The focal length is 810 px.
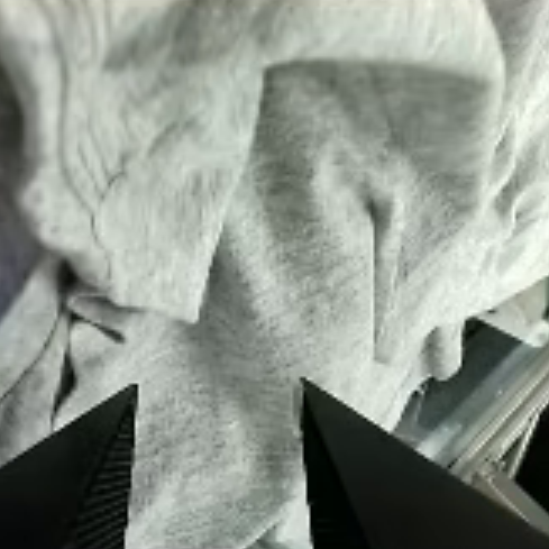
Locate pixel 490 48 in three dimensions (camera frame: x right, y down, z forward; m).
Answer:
(0.043, -0.045, 0.166)

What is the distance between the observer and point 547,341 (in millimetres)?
709

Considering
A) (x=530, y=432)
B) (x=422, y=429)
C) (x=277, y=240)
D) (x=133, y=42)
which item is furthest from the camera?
(x=530, y=432)

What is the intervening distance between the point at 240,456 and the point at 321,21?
12.6 centimetres

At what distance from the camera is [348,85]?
18.1 centimetres

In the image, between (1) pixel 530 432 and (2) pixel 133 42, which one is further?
(1) pixel 530 432

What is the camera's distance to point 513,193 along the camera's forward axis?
0.385 meters

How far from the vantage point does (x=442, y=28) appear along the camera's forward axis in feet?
0.493

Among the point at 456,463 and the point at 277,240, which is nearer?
the point at 277,240

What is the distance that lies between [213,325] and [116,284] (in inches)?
1.55

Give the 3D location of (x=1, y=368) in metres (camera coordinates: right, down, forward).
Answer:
(-0.058, 0.020, 0.168)

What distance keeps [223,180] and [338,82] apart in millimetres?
33

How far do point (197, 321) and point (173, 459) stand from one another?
0.141 ft

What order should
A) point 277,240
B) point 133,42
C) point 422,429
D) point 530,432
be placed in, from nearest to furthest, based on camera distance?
point 133,42 < point 277,240 < point 422,429 < point 530,432

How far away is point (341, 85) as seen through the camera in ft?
0.591

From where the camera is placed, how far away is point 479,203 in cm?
22.5

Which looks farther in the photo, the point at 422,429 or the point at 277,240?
the point at 422,429

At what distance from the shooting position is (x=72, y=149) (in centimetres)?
14.3

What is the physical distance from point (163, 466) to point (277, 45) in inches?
4.72

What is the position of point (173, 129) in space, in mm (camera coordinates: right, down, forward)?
(-20, -29, 160)

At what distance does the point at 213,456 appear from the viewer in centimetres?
22.3

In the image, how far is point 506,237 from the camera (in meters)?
0.412

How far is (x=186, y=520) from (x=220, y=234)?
0.296ft
